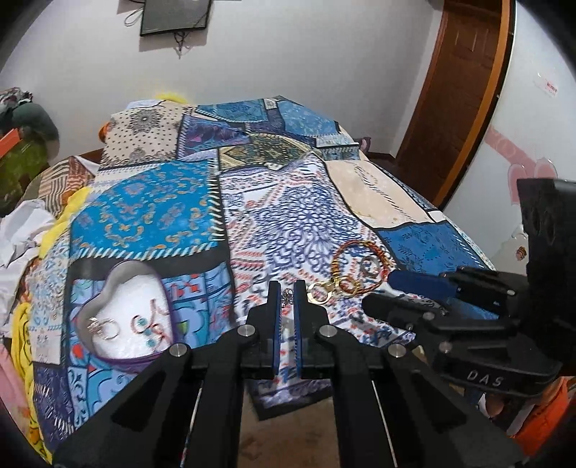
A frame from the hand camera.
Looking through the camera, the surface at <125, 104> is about 91.9 cm away.
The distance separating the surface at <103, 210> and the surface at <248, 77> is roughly 133.9 cm.
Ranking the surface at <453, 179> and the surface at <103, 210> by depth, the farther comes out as the surface at <453, 179>.
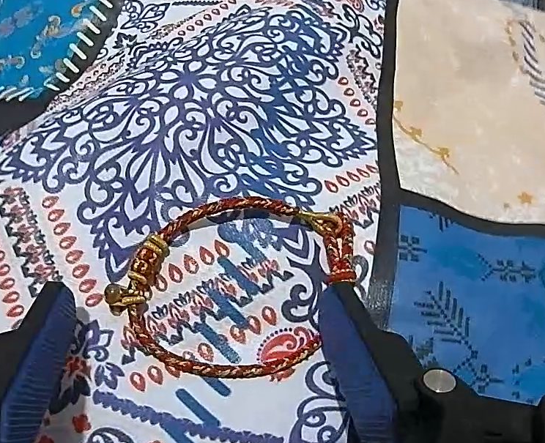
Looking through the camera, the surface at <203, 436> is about 10.2 cm away.
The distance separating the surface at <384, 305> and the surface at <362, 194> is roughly 3.8 cm.
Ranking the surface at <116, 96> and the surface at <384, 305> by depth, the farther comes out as the surface at <116, 96>.
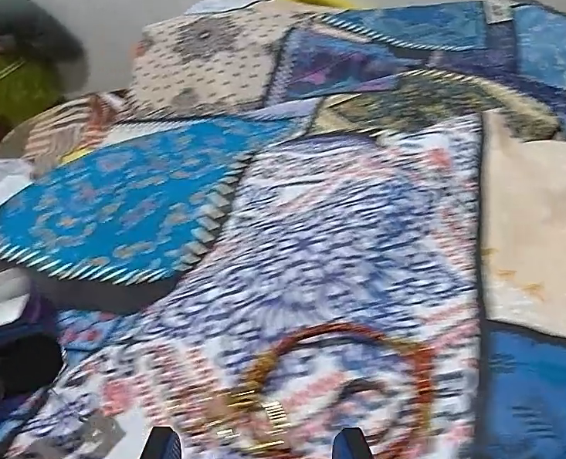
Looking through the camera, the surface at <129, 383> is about 17.1 cm away.
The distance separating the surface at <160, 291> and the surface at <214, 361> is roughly 10.4 cm.
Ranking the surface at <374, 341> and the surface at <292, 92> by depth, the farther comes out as the surface at <292, 92>.
